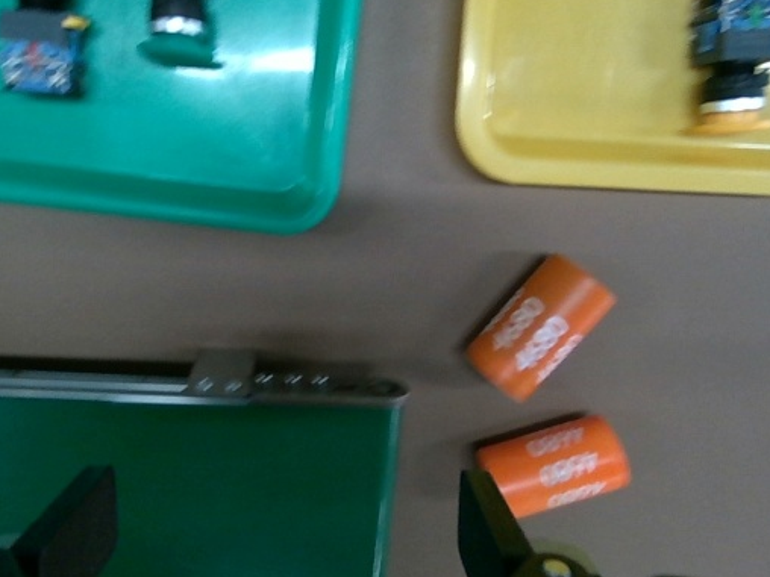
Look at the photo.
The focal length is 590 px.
which way does the orange cylinder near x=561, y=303 move in the image to get to the green tray near x=234, y=144, up or down?
=> up
Is the orange cylinder too wide to fit in a gripper that opens to 2 cm? (Y/N)
=> Y
which direction does the green tray near x=234, y=144 need to be dragged to reach the orange cylinder, right or left?
=> right
